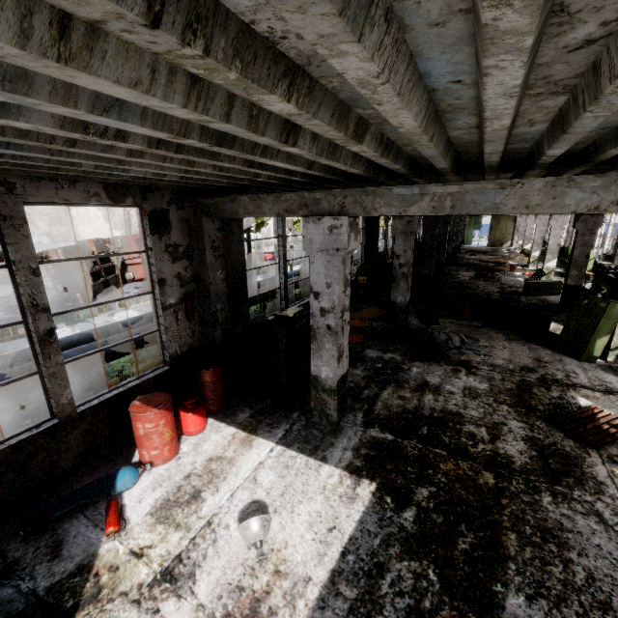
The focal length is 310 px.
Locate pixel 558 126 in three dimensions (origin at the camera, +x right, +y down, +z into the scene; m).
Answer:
(1.93, -1.42, 2.39)

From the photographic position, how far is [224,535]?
4.00 metres

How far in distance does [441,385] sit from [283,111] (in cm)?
725

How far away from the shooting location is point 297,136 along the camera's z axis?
2.62m

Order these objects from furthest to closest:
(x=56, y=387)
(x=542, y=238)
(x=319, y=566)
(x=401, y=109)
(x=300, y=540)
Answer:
(x=542, y=238), (x=56, y=387), (x=300, y=540), (x=319, y=566), (x=401, y=109)

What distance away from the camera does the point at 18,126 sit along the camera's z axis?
1.95 m

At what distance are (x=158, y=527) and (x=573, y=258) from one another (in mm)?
16553

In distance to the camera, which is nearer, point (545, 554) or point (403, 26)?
point (403, 26)

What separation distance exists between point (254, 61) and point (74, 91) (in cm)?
106

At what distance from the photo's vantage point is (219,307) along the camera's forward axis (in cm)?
705

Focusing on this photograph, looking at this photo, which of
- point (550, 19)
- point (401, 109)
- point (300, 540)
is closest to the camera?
point (550, 19)

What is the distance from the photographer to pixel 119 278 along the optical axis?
20.2 meters

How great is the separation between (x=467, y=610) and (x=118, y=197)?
23.3 ft

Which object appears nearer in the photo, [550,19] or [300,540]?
[550,19]

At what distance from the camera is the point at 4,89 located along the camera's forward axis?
1.43m

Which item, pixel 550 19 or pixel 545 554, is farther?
pixel 545 554

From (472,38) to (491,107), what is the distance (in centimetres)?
49

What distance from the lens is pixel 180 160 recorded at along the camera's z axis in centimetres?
344

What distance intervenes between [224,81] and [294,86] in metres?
0.41

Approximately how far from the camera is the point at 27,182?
403cm

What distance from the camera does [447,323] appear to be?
38.8ft

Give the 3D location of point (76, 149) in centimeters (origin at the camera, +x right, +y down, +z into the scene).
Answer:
(-195, -134, 260)

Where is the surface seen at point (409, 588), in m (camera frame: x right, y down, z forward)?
(1.11, 3.08, 3.40)
